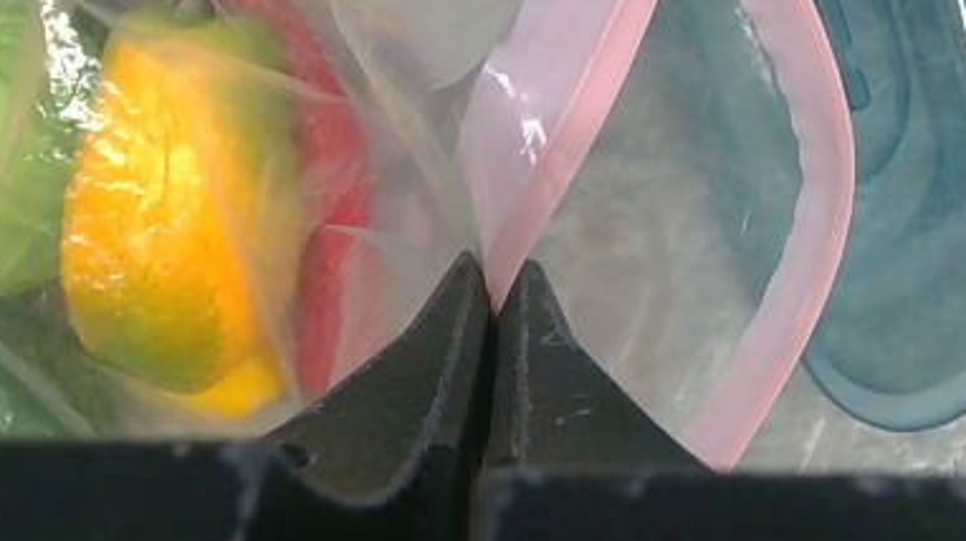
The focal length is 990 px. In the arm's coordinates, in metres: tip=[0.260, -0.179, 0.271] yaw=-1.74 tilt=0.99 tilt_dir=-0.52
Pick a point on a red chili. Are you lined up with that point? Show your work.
Red chili: at (332, 142)
Spot straight below the gripper: (279, 227)
Error right in the picture ≈ 0.017 m
Error up in the picture ≈ 0.025 m
Picture right, in the arm's axes = (cos(yaw), sin(yaw)) = (cos(-1.74), sin(-1.74)) = (-0.168, -0.986)
Picture up, in the arm's axes = (-sin(yaw), cos(yaw)) = (0.986, -0.168)
Move = error right * picture right + error up * picture up = 0.017 * (-0.168, -0.986) + 0.025 * (0.986, -0.168) = (0.022, -0.021) m
New position = tip + move = (0.260, -0.179) + (0.022, -0.021) = (0.282, -0.200) m
Distance to move = sqrt(0.022^2 + (-0.021)^2) = 0.030 m
Lined up (within 0.02 m)? 0.030 >= 0.02, so no
